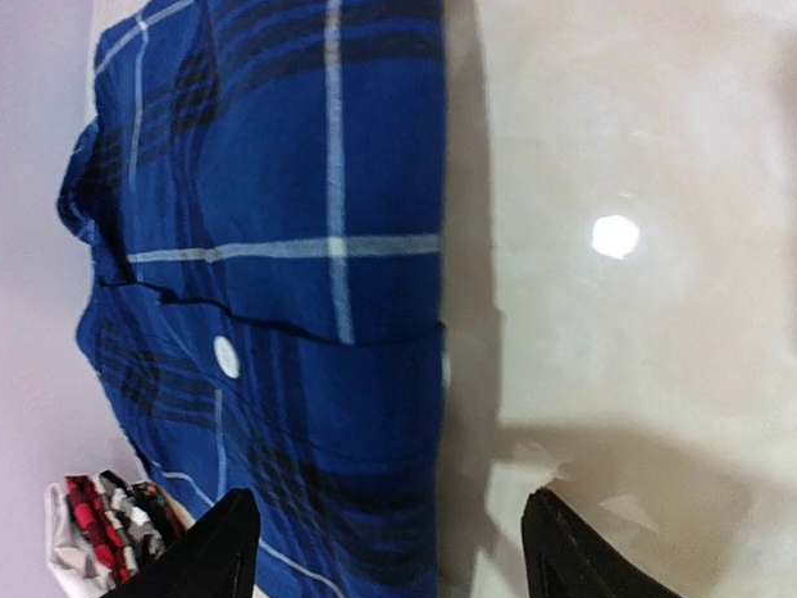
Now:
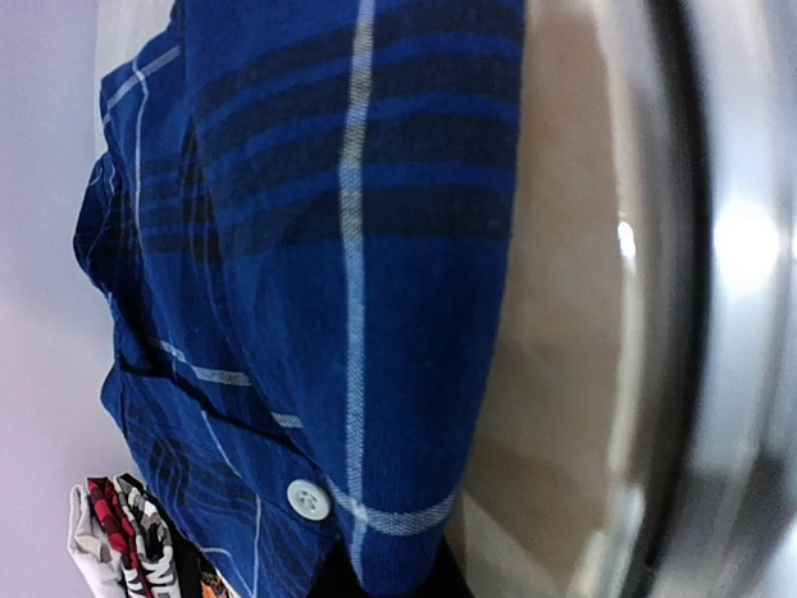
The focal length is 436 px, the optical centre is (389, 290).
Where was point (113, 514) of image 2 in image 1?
[97, 520]
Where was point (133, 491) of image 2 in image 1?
[119, 493]
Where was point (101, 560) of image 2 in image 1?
[86, 575]
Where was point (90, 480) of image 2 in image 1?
[68, 479]
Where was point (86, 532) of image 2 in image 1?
[67, 542]
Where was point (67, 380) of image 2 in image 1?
[42, 365]
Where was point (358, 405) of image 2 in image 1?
moved
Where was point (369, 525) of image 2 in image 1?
moved
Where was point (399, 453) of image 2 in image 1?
moved
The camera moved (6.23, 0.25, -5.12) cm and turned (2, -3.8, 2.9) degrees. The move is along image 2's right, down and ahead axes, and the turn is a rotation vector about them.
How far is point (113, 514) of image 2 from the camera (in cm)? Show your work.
Match in image 1: (97, 520)
Lens distortion: too large to triangulate
Depth by eye ≈ 44.0 cm
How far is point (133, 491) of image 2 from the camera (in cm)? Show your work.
Match in image 1: (119, 493)
Lens distortion: too large to triangulate
Depth by eye ≈ 49.2 cm
